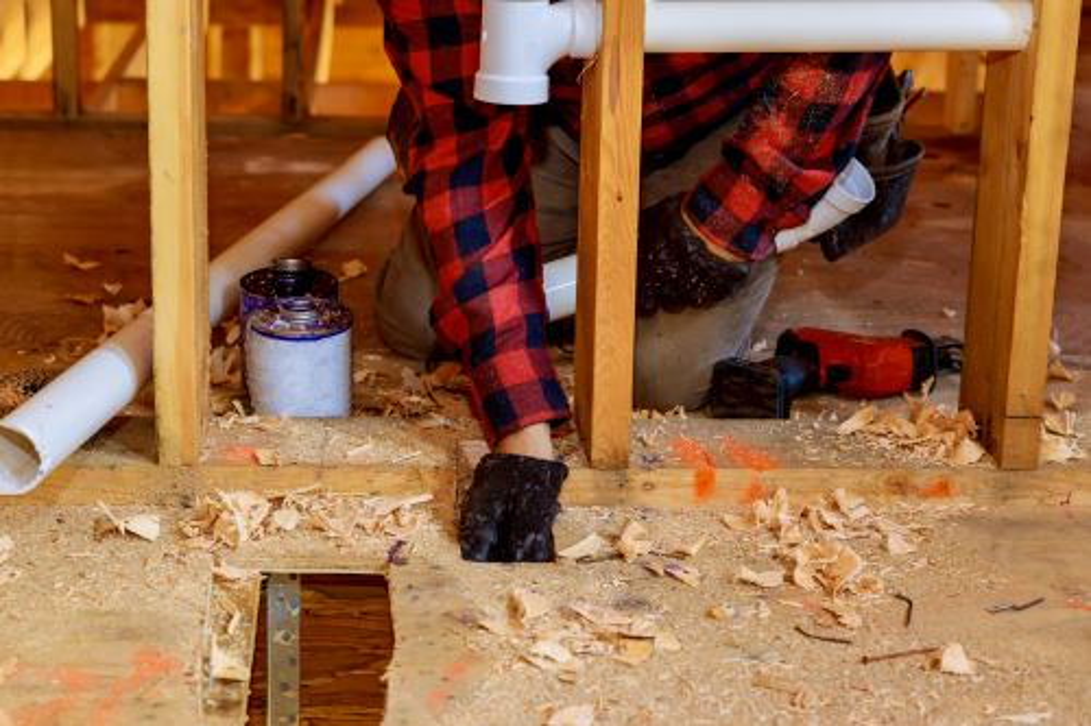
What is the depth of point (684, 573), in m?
3.018
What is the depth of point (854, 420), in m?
3.490
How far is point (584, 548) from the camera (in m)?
3.091
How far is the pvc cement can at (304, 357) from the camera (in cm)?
346.9
